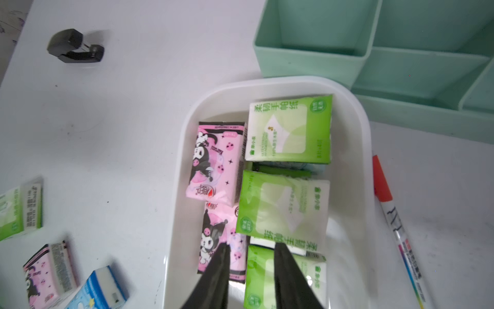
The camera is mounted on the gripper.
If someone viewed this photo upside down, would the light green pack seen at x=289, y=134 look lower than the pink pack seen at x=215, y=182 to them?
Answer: Yes.
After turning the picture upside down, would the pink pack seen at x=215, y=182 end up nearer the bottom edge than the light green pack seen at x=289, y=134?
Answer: No.
